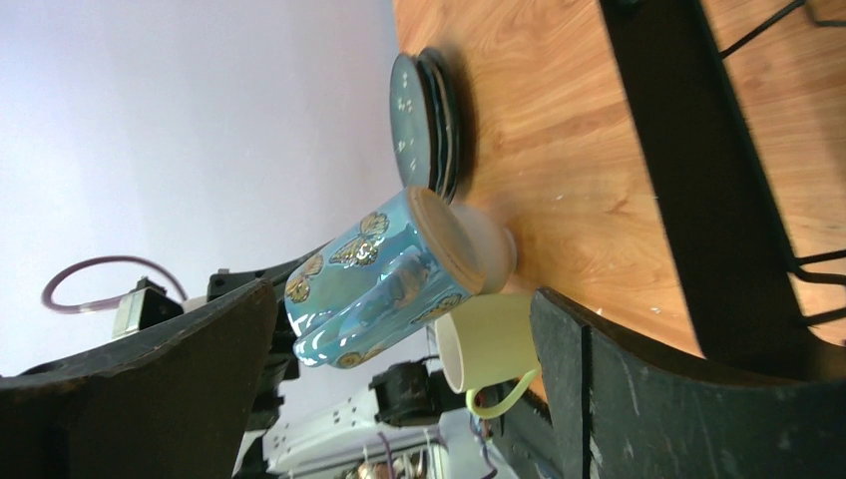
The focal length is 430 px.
Query: What is the position of the handle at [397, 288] expressed in the camera frame? Axes: x right, y down, z forward. Answer in centimetres.
Result: (-1.2, 2.9, 24.3)
Query: Compute the offset of the blue butterfly mug from the fingertips (where they meet when closed) in the camera frame, x right, y down, z forward, in centimetres.
Result: (0.9, -0.8, 9.6)
